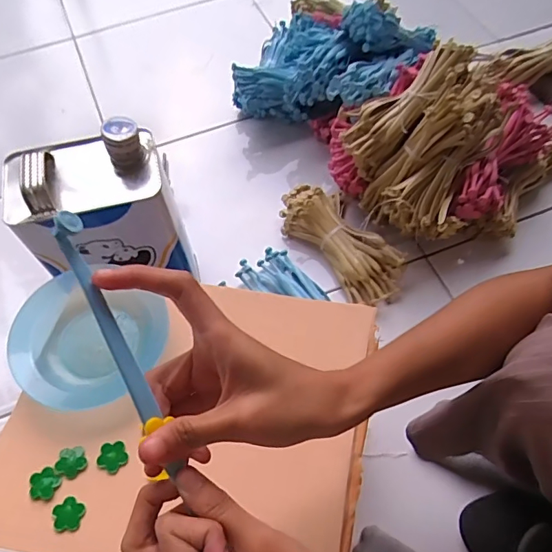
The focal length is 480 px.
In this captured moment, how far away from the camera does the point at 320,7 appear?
96.0 cm

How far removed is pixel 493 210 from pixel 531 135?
0.12 m

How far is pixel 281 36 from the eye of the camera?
906mm

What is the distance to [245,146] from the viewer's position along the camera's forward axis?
0.93 m

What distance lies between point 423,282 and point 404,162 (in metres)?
0.17

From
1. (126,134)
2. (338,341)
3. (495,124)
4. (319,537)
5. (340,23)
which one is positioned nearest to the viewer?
(319,537)

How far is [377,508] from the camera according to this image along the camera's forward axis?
55.1 cm

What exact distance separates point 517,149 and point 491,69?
20.9 cm

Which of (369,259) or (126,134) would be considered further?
(369,259)

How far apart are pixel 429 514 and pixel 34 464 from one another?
439mm

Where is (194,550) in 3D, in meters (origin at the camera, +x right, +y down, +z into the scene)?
(-0.038, 0.129, 0.212)

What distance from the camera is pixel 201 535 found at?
21.3 cm

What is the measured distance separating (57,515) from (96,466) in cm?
4.2

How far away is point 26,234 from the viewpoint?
511 mm

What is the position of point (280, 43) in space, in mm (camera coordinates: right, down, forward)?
(8, -402, 887)

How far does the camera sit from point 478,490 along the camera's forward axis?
0.55 metres

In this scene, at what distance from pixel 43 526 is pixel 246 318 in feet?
0.72

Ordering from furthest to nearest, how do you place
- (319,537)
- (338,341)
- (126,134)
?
(126,134), (338,341), (319,537)

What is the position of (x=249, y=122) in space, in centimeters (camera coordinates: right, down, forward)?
(-4.8, -27.4, 90.1)

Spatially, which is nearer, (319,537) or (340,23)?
(319,537)

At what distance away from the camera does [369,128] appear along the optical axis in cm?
67.0

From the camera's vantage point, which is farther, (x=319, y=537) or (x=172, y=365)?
(x=319, y=537)

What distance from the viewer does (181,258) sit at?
0.61 meters
